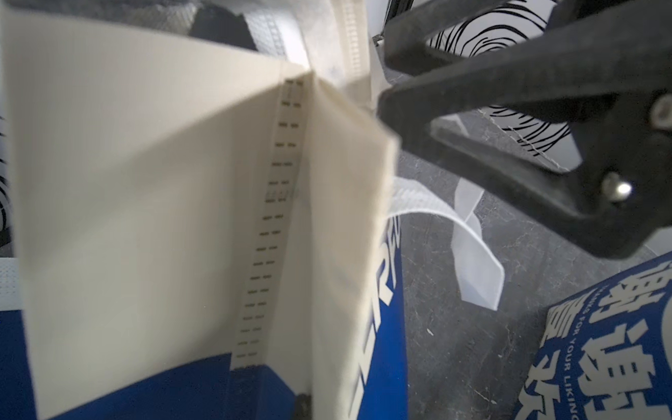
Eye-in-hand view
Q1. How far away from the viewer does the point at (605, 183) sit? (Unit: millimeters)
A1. 95 millimeters or so.

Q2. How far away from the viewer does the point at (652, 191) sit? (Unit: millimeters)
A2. 88 millimeters or so.

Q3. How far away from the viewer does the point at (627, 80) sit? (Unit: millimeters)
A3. 76 millimeters or so.

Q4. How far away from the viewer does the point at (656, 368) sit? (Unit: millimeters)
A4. 229 millimeters or so.

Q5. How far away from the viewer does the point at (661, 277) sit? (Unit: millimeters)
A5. 283 millimeters or so.

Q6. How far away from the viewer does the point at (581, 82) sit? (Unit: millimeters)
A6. 79 millimeters or so.

